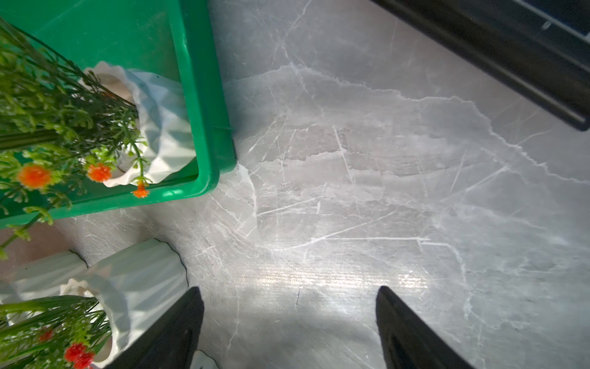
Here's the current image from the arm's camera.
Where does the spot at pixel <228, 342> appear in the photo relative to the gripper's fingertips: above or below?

The spot at pixel <228, 342> appears below the gripper's fingertips in the photo.

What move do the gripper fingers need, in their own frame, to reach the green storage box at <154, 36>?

It needs 14.8 cm left, 11.8 cm up and 20.2 cm forward.

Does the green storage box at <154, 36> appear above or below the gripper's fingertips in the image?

The green storage box at <154, 36> appears above the gripper's fingertips in the image.

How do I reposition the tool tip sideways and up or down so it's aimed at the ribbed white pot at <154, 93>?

9.9 cm left and 7.4 cm up, roughly.

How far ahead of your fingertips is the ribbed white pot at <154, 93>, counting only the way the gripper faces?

Looks like 9.7 cm.

